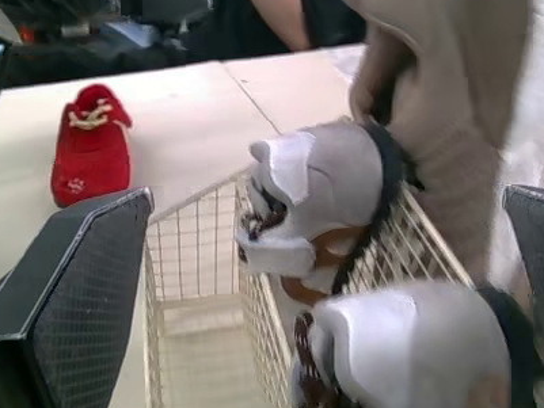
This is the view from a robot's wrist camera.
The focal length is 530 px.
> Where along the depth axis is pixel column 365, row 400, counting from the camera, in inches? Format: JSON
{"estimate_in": 6.0}
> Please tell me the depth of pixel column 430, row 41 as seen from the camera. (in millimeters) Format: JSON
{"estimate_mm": 224}
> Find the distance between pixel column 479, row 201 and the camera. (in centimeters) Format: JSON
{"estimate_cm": 26.1}
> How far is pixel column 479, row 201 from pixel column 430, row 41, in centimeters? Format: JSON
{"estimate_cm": 8.6}
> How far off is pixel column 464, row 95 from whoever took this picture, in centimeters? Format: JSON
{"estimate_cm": 23.3}
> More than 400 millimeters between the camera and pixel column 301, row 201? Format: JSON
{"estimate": false}
